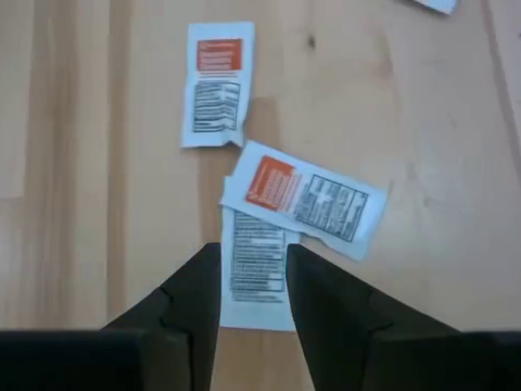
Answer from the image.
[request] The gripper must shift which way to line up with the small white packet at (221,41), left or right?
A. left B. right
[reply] A. left
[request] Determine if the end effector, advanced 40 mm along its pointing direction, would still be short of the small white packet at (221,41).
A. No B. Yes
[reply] B. Yes
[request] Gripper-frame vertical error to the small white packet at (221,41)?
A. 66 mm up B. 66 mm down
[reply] A. 66 mm up
